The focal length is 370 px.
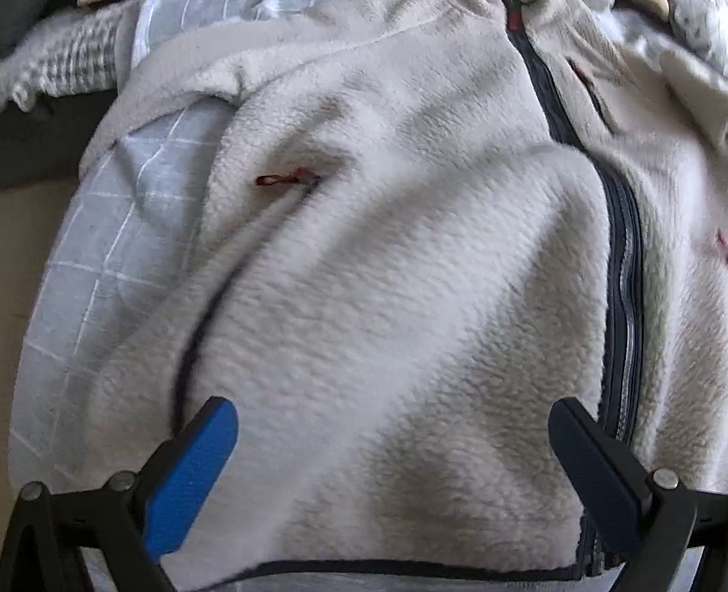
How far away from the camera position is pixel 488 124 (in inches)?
10.40

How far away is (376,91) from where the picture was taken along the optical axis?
28.7 cm

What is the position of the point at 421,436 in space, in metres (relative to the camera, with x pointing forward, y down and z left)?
(0.159, 0.064, -0.026)

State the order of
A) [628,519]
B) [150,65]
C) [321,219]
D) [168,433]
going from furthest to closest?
[150,65] → [321,219] → [168,433] → [628,519]

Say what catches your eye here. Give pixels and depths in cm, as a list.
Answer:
- light blue checked sheet (93, 277): 22.2 cm
- cream fleece jacket (407, 253): 15.4 cm

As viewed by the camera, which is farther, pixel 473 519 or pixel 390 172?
pixel 390 172

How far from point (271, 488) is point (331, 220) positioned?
12.2 cm

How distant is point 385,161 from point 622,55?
41.7 centimetres

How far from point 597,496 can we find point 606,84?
1.464ft

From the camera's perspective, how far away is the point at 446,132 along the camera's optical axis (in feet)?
0.85

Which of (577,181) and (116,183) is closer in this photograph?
(577,181)

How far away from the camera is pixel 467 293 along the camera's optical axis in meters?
0.16

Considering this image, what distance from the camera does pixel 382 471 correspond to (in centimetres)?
15.6

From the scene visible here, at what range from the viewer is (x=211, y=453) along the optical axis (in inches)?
3.54

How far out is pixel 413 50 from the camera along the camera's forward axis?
1.084 ft

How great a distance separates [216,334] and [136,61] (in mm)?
523

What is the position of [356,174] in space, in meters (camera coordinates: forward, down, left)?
(0.200, -0.067, 0.005)

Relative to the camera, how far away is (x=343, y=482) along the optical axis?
0.15 meters
